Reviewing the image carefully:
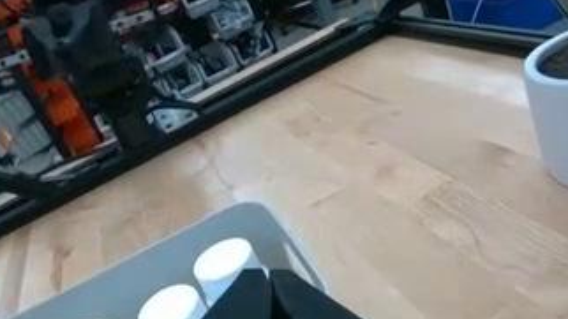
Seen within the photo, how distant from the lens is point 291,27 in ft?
10.520

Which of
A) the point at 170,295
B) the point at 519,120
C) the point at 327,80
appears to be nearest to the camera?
the point at 170,295

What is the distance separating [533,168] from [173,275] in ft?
0.844

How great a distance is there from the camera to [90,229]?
0.616 meters

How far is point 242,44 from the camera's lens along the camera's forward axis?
264.7 centimetres

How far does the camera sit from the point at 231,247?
0.314 meters

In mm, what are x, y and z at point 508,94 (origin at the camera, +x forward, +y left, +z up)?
(523, -191, 55)

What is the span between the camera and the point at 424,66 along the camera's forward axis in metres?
0.657

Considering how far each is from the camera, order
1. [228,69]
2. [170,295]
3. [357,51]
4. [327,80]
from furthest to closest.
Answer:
[228,69] → [357,51] → [327,80] → [170,295]

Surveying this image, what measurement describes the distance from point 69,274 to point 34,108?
2.518m

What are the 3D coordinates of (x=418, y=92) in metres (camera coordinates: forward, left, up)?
(0.601, -0.133, 0.067)

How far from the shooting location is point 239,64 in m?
2.636

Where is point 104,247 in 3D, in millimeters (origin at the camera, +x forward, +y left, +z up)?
(560, 184, -90)

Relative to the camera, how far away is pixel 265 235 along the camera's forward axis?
0.327m

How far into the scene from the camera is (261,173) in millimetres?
575

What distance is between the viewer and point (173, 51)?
99.99 inches

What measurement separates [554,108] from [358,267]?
151 mm

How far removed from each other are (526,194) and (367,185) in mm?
123

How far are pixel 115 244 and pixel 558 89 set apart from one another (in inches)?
16.06

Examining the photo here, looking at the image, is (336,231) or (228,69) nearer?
(336,231)

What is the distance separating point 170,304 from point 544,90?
0.251 m

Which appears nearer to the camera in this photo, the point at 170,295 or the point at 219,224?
the point at 170,295
